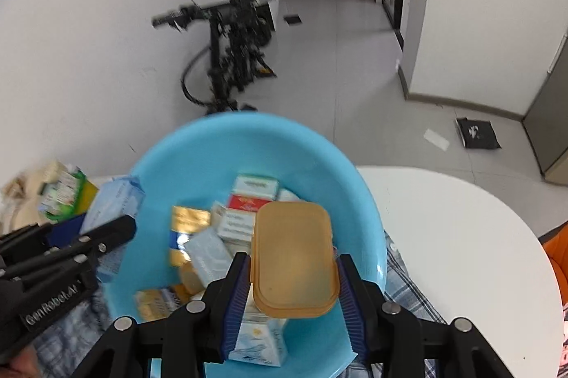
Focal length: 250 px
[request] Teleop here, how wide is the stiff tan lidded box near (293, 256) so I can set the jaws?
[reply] ~4.0 cm
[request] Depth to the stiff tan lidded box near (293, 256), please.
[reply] ~11.6 cm
